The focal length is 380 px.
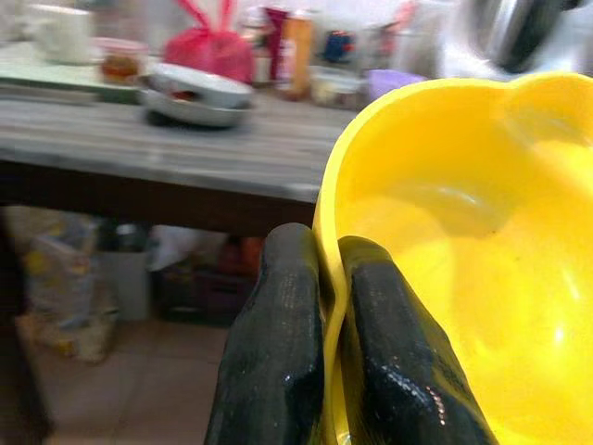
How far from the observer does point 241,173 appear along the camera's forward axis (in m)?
0.428

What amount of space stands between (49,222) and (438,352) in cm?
106.5

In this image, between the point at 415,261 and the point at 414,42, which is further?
the point at 414,42

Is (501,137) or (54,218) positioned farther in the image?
(54,218)

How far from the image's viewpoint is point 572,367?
0.133 meters

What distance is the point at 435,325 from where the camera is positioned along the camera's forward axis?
2.57 inches

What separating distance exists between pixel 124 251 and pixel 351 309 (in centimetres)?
105.1

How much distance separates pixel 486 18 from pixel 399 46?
0.646ft

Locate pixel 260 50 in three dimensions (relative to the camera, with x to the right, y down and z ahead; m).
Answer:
(-0.090, -0.377, 0.821)

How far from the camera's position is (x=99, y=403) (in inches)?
35.30

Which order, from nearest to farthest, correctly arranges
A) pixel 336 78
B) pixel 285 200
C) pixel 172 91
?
pixel 285 200 < pixel 172 91 < pixel 336 78

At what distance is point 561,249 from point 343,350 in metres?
0.116

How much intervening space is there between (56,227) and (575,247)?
1037 millimetres

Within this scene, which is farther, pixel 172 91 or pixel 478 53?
pixel 478 53

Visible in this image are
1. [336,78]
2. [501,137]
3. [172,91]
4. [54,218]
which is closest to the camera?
[501,137]

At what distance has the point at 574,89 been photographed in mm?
122

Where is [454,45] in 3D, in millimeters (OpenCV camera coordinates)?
(334, -385, 815)

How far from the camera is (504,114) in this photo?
0.422 ft

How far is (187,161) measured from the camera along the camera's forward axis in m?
0.433

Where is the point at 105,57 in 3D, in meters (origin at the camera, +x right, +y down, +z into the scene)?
(-0.299, -0.249, 0.564)

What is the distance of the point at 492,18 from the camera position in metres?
0.797

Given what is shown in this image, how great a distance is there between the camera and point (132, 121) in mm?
522

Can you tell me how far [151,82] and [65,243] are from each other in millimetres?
535
